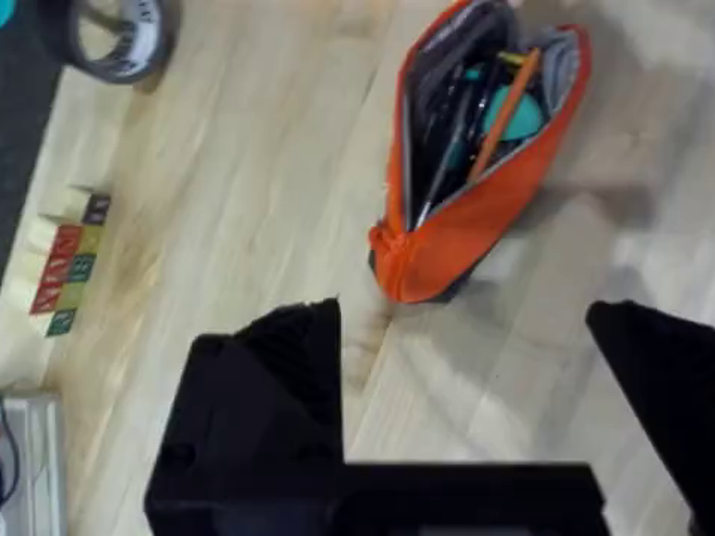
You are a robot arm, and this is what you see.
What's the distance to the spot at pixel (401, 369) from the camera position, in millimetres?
457
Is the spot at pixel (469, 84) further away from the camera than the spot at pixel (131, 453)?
No.
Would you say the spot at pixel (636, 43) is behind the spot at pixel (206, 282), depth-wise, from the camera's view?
No.
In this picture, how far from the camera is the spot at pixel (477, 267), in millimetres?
440
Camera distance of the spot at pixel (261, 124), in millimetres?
489
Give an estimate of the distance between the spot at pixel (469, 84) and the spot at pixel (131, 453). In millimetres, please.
462
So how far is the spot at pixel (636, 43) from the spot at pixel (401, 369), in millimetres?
307
